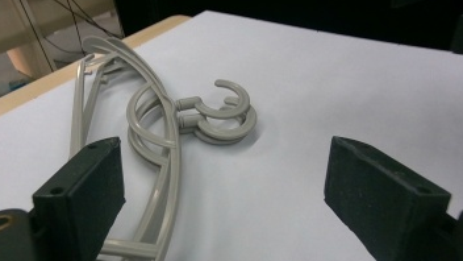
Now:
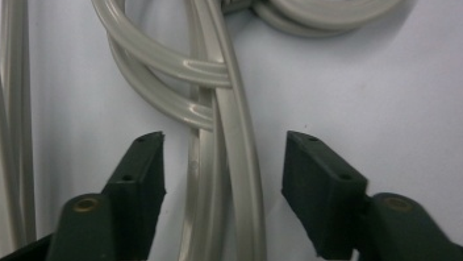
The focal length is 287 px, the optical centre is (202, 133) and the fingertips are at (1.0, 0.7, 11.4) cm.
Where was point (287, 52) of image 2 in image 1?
[206, 150]
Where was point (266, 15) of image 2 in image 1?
[199, 135]
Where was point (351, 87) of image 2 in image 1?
[231, 163]
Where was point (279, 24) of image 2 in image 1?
[204, 138]
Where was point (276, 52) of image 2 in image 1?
[202, 150]
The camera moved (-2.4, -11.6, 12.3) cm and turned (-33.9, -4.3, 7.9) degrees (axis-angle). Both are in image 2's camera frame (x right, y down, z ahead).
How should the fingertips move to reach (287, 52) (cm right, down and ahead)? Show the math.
Match in image 1: (206, 150)
Lens distortion: small
Corrected for the turn = (206, 150) rotated by (33.9, 4.3, -7.9) degrees = (220, -39)
Shift in y = -39 - 52 = -91 px
Pixels from centre = -39 - 133 = -172 px
Depth = (focal length × move down - pixels from centre × move ahead) / shift = (287 × (-11.6) - (-172) × 12.3) / (-91) = (-3329.2 - (-2115.6)) / (-91) = -1213.6 / (-91) = 13.3 cm
Right of the camera = (x - centre x) × depth / focal length = (287 - 202) × 13.3 / 287 = 3.9 cm
Down from the camera = (y - centre y) × depth / focal length = (52 - 133) × 13.3 / 287 = -3.8 cm
From the fingertips = (right, down, depth) - fingertips = (3.9, -3.8, 13.3) - (1.0, 0.7, 11.4) = (2.9, -4.5, 1.9) cm
Between the fingers? no
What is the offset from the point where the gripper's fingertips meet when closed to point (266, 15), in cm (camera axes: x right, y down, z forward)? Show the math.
Match in image 1: (199, 135)
Lens distortion: small
Corrected for the turn = (199, 135) rotated by (33.9, 4.3, -7.9) degrees = (209, -58)
Shift in y = -58 - 15 = -73 px
Pixels from centre = -58 - 133 = -191 px
Depth = (focal length × move down - pixels from centre × move ahead) / shift = (287 × (-11.6) - (-191) × 12.3) / (-73) = (-3329.2 - (-2349.3)) / (-73) = -979.9 / (-73) = 13.4 cm
Right of the camera = (x - centre x) × depth / focal length = (266 - 202) × 13.4 / 287 = 3.0 cm
Down from the camera = (y - centre y) × depth / focal length = (15 - 133) × 13.4 / 287 = -5.5 cm
From the fingertips = (right, down, depth) - fingertips = (3.0, -5.5, 13.4) - (1.0, 0.7, 11.4) = (2.0, -6.2, 2.0) cm
Between the fingers? no
